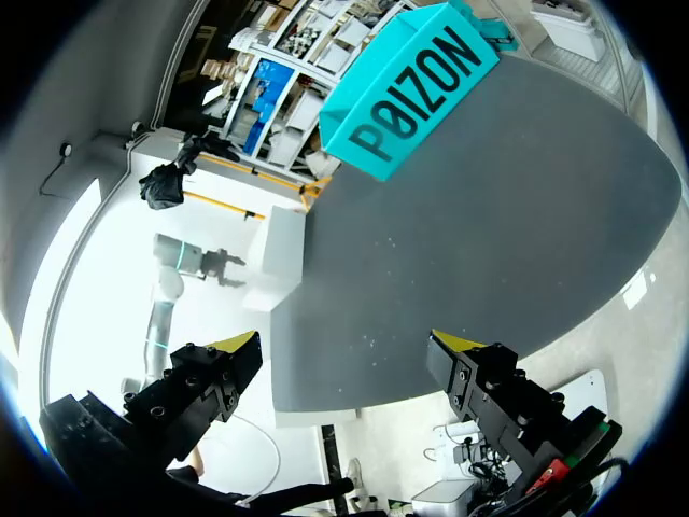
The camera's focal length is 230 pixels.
Q: Let me know the depth of the spot at pixel <298, 101>. Use m. Reply in plain English.
A: Roughly 1.803 m.
Q: Determine the distance from the spot at pixel <320, 392> to the spot at pixel <342, 176>. Use m. Reply in plain English.
A: Just about 0.609 m.
Q: What is the depth value of the spot at pixel <406, 70>? Use m. Reply in plain English.
A: It's roughly 0.279 m from the lens.
Q: At what distance from the camera does the spot at pixel <342, 176> appear? Use m. Reply in plain English.
A: Close to 0.669 m.
